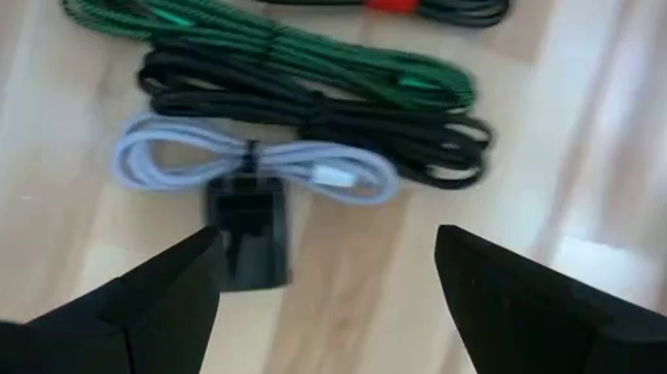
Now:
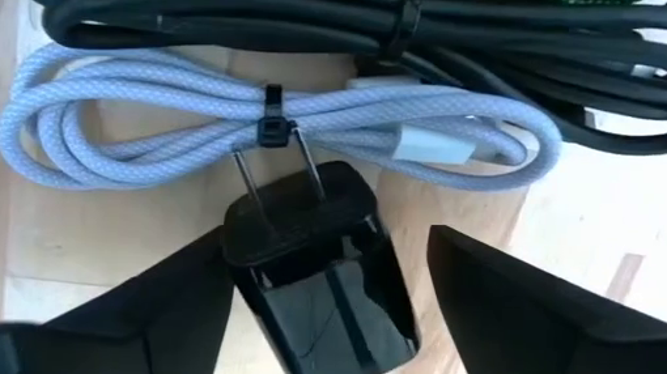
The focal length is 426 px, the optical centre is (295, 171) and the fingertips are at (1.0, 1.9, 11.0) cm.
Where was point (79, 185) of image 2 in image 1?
[146, 186]
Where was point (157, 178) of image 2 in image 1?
[187, 184]
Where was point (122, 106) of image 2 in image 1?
[173, 146]
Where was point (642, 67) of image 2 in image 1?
[449, 143]
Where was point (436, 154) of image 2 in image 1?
[333, 180]
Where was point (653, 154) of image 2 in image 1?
[460, 190]
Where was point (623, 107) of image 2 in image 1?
[439, 163]
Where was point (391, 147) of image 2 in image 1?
[311, 175]
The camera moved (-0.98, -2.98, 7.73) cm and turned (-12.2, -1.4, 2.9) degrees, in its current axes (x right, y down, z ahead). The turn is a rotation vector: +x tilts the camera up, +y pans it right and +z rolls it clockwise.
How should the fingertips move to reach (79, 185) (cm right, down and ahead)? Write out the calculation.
In image 1: (146, 186)
Lens distortion: small
Corrected for the turn = (146, 186) rotated by (12.2, 1.4, -2.9) degrees = (154, 102)
Shift in y = 102 - 185 = -83 px
Pixels from centre = 102 - 171 = -69 px
Depth = (focal length * move down - pixels from centre * move ahead) / shift = (426 * (-2.98) - (-69) * 7.73) / (-83) = (-1269.48 - (-533.37)) / (-83) = -736.11 / (-83) = 8.9 cm
Right of the camera = (x - centre x) * depth / focal length = (79 - 295) * 8.9 / 426 = -4.5 cm
Down from the camera = (y - centre y) * depth / focal length = (185 - 171) * 8.9 / 426 = 0.3 cm
Offset = (right, down, depth) - fingertips = (-4.5, 0.3, 8.9) - (1.0, 1.9, 11.0) = (-5.5, -1.6, -2.1) cm
Between the fingers? no
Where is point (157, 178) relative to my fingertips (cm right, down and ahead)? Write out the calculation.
In image 1: (187, 184)
Lens distortion: small
Corrected for the turn = (187, 184) rotated by (12.2, 1.4, -2.9) degrees = (195, 98)
Shift in y = 98 - 178 = -80 px
Pixels from centre = 98 - 171 = -73 px
Depth = (focal length * move down - pixels from centre * move ahead) / shift = (426 * (-2.98) - (-73) * 7.73) / (-80) = (-1269.48 - (-564.29)) / (-80) = -705.19 / (-80) = 8.8 cm
Right of the camera = (x - centre x) * depth / focal length = (157 - 295) * 8.8 / 426 = -2.9 cm
Down from the camera = (y - centre y) * depth / focal length = (178 - 171) * 8.8 / 426 = 0.1 cm
Offset = (right, down, depth) - fingertips = (-2.9, 0.1, 8.8) - (1.0, 1.9, 11.0) = (-3.9, -1.8, -2.2) cm
Between the fingers? no
